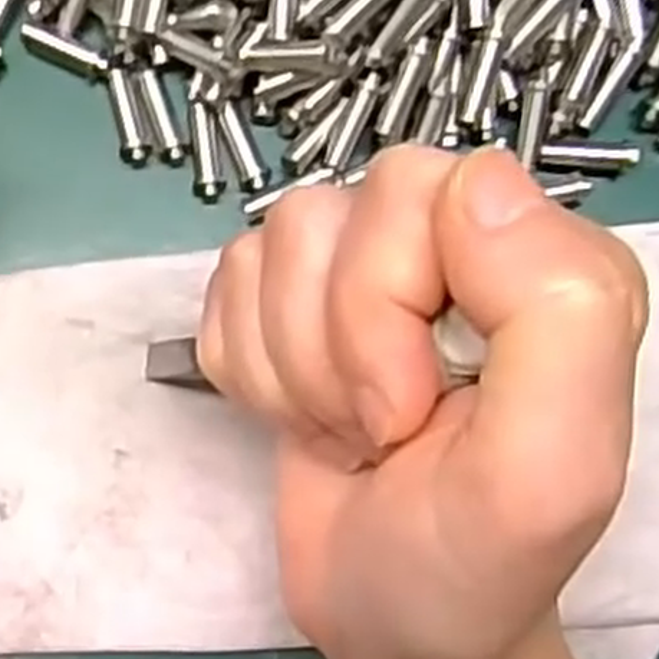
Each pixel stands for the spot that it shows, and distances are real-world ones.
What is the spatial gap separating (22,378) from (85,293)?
0.02 metres

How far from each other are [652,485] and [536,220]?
0.391ft

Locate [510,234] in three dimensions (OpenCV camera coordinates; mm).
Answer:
(23, -12, 156)

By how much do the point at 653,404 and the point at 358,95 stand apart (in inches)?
3.69

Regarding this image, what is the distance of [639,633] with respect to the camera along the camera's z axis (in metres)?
0.25

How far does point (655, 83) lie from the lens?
10.71 inches

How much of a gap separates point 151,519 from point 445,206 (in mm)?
113

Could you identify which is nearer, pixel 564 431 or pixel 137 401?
pixel 564 431

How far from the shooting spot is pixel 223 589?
244 millimetres

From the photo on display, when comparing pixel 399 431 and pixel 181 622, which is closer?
pixel 399 431

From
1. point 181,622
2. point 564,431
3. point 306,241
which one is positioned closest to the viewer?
point 564,431

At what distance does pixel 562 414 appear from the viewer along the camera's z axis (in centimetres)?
15.3

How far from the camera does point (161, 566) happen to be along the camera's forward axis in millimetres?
241

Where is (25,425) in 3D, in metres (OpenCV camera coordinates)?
(-0.068, 0.021, 0.245)

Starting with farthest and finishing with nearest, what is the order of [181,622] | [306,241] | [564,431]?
[181,622], [306,241], [564,431]

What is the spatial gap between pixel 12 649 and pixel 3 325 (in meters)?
0.07

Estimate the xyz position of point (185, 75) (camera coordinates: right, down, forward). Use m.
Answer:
(-0.033, -0.056, 0.261)

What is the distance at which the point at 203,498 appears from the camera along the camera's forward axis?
24.6 cm

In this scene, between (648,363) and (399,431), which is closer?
(399,431)

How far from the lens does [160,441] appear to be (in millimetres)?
248

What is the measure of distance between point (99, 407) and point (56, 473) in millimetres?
18

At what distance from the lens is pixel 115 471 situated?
24.5 centimetres

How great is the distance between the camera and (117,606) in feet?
0.78
